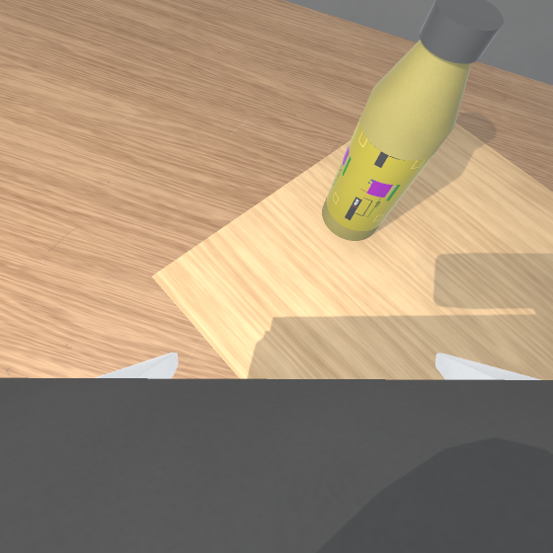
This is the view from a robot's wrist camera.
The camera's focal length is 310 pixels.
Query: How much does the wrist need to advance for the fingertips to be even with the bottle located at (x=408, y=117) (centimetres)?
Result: About 5.1 centimetres.
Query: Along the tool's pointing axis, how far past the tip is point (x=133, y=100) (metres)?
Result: About 0.196 metres.
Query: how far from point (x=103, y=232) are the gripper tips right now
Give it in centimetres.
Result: About 19.0 centimetres.
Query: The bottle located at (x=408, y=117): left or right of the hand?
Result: Right.
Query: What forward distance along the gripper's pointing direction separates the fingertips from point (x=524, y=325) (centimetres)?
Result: About 11.7 centimetres.
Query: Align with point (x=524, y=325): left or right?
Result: Right.
